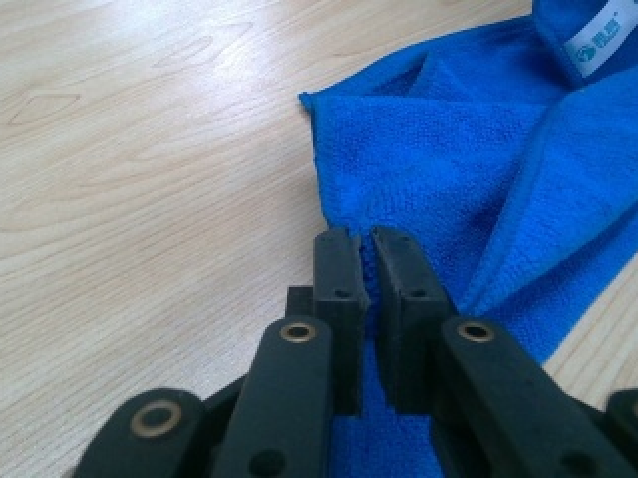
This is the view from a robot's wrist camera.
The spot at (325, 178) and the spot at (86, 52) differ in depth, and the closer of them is the spot at (325, 178).
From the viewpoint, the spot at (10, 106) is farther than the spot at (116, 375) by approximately 5.8 centimetres.
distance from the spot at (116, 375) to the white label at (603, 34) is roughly 24.8 centimetres
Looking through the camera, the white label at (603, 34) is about 20.1 centimetres away.
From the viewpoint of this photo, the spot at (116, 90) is 19.9 centimetres away.
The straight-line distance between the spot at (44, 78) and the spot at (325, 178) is 15.4 centimetres.
